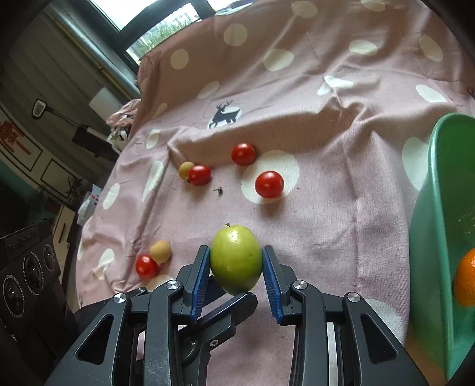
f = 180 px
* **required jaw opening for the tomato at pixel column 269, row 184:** 0.028 m.
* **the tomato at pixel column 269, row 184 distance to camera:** 0.170 m.
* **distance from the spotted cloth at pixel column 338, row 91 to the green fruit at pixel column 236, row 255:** 0.216 m.
